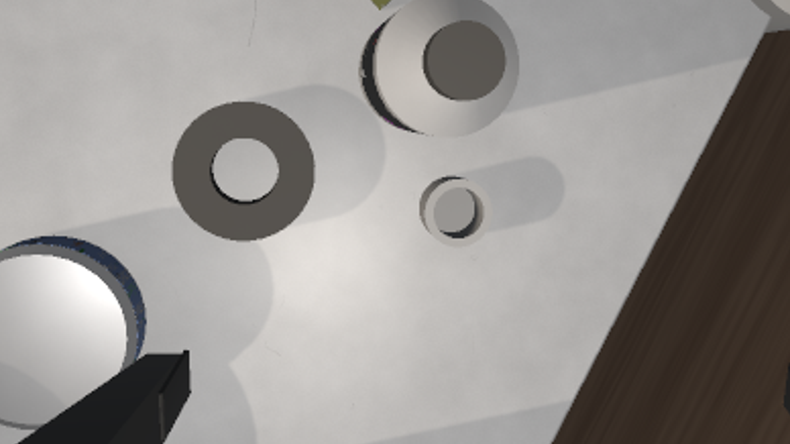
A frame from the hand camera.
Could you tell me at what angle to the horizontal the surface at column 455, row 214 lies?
about 0°
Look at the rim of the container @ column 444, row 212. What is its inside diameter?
about 1.0 inches
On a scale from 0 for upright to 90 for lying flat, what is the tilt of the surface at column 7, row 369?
about 90°
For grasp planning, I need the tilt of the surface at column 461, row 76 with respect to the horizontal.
about 0°
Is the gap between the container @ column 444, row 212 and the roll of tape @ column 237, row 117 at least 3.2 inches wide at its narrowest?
nope
